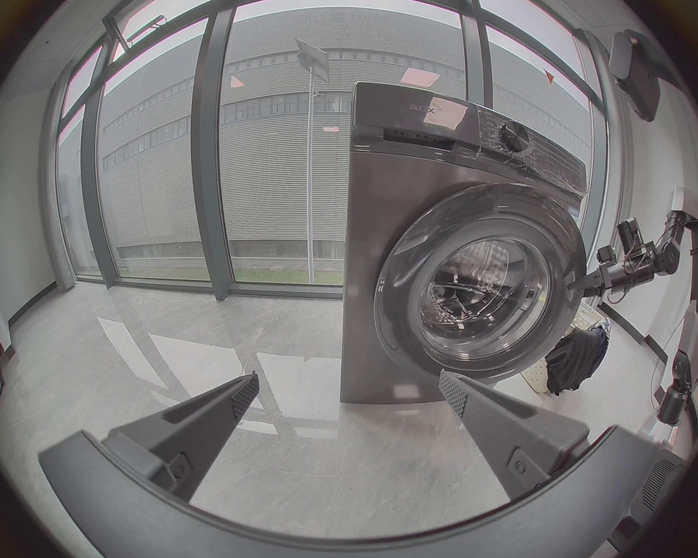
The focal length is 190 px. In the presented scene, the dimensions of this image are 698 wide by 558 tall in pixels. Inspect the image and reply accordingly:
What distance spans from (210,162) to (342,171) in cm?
74.2

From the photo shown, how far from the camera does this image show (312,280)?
1229mm

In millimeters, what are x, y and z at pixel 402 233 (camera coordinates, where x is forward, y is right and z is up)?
(335, 95, 81)

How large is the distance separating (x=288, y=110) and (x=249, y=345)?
3.926ft

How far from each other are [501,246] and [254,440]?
842mm

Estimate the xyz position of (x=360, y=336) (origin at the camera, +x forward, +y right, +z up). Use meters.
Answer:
(0.441, 0.027, -0.133)

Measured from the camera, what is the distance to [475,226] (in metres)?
0.31

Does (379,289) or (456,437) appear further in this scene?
(456,437)

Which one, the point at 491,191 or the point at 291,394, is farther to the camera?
the point at 291,394

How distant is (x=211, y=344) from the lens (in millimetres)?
777

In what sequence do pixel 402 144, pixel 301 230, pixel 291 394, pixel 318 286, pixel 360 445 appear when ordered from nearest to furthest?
pixel 402 144 → pixel 360 445 → pixel 291 394 → pixel 301 230 → pixel 318 286

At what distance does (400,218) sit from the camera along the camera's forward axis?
0.32m

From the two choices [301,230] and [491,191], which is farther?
[301,230]

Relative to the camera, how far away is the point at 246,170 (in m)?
0.92

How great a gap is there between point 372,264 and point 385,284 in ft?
0.15

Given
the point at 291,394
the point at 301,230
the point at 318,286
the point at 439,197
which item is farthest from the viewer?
the point at 318,286

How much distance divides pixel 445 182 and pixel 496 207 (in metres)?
0.12

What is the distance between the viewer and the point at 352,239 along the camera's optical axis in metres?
0.34

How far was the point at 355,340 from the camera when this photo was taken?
1.462 feet

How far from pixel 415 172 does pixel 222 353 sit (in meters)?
0.96

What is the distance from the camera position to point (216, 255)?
1022 millimetres

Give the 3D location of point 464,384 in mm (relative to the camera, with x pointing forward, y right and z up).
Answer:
(78, 56, -51)

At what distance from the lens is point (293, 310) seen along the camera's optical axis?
1.08 metres
